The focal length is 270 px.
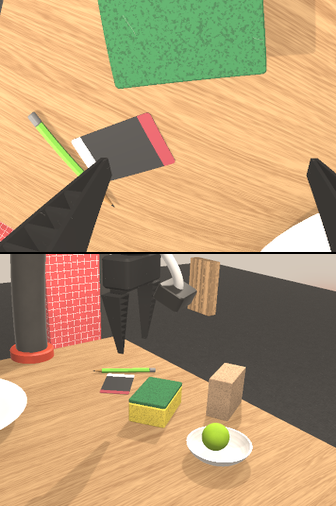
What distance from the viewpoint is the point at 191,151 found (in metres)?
0.237

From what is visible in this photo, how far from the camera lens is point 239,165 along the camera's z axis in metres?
0.238

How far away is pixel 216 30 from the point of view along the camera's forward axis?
146mm

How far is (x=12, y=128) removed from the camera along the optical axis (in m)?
0.256

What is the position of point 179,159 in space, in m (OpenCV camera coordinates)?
(0.009, 0.029, 0.243)

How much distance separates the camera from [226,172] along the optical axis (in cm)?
24.4

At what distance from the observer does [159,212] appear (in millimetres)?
281

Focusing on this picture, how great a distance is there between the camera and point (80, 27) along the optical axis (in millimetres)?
196

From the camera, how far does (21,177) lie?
29.0 centimetres

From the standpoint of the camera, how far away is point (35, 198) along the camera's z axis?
30.4 cm

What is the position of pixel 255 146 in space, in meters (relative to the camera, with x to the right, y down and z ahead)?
(0.074, 0.018, 0.226)
